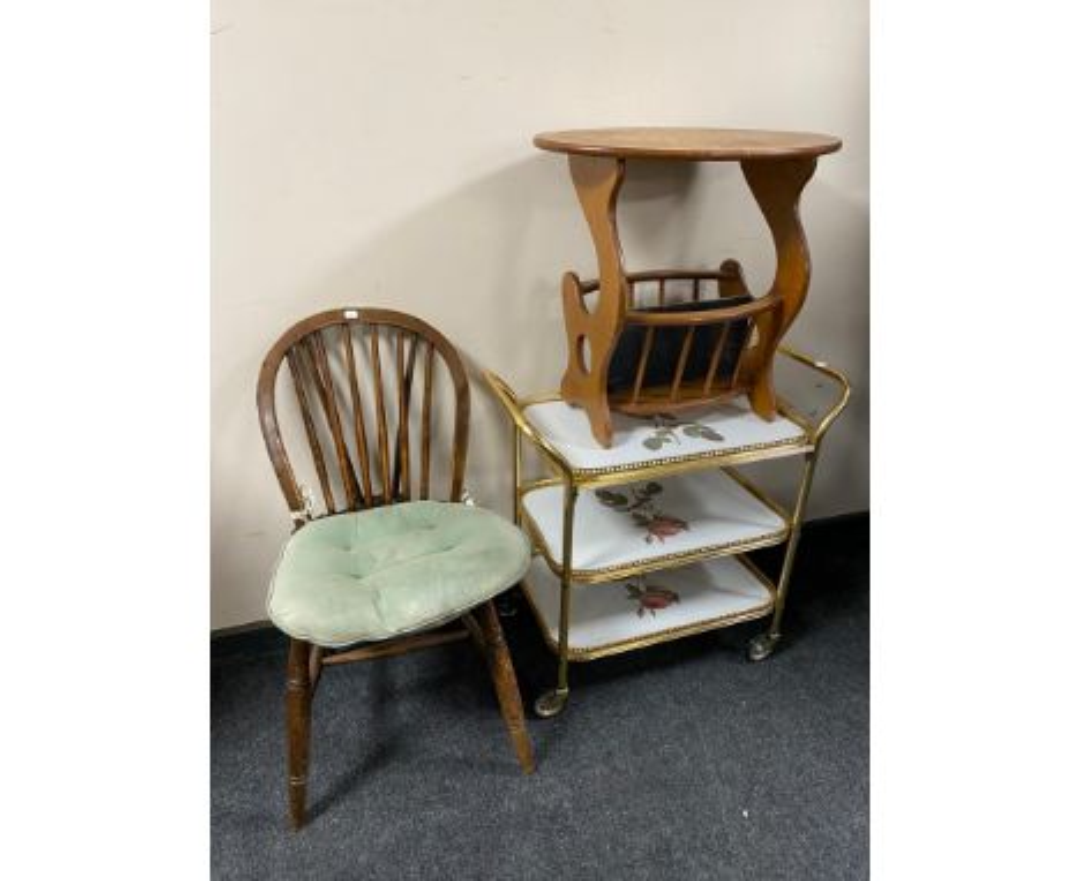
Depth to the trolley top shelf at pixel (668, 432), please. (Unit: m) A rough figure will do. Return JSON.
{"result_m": 1.7}
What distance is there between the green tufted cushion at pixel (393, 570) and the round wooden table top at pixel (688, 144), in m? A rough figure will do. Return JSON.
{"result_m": 0.8}
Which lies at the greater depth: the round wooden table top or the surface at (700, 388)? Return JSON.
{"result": "surface at (700, 388)"}
